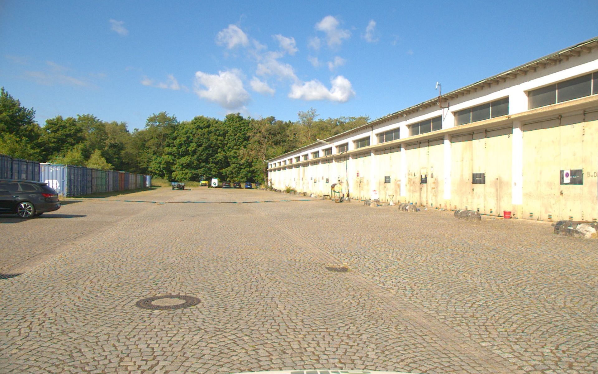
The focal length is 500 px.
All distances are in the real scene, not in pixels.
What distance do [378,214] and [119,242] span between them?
1251 centimetres

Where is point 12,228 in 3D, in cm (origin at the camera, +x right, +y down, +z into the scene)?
(-935, 136, 1614)

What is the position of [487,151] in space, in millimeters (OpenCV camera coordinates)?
(8201, -1357, 22427)

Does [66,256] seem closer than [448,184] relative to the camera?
Yes

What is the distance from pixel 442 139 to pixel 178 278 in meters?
21.4

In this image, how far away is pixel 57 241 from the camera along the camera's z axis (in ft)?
43.8

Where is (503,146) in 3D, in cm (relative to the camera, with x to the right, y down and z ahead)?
(842, -153, 2123)

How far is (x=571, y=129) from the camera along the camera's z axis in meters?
17.2

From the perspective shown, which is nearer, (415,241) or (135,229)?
(415,241)

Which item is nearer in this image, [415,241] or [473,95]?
[415,241]

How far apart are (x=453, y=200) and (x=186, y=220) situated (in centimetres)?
1349

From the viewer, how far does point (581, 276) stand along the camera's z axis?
8136 millimetres

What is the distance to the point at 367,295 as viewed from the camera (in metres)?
7.17

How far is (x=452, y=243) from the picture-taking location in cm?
1262

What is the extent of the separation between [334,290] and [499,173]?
16.3 m

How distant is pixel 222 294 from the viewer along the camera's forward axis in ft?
22.4

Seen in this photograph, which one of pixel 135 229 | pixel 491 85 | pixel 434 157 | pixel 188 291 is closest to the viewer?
pixel 188 291

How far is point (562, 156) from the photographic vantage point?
17659mm

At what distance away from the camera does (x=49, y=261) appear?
10.5 m

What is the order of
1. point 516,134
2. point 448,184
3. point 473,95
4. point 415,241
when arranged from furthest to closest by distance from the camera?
point 448,184 > point 473,95 > point 516,134 > point 415,241

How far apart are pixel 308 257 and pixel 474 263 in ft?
11.2

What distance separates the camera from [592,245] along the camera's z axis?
1171 cm

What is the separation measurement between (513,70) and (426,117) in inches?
343
